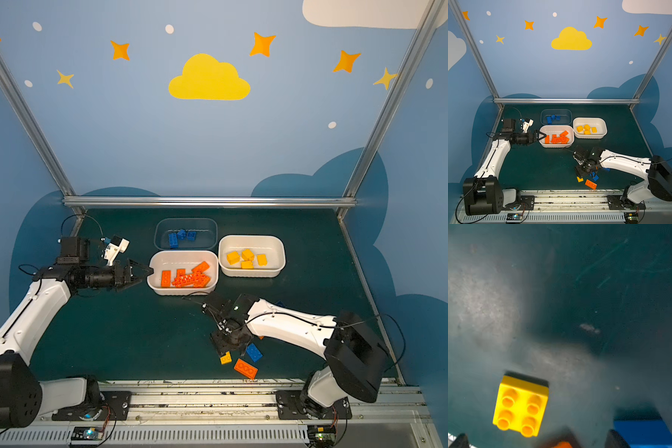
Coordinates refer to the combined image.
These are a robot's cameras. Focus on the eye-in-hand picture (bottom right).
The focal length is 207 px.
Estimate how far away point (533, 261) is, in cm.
11.4
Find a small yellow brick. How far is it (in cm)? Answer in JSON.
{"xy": [521, 406], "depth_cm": 13.6}
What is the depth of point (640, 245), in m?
0.106
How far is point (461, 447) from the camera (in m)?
0.086
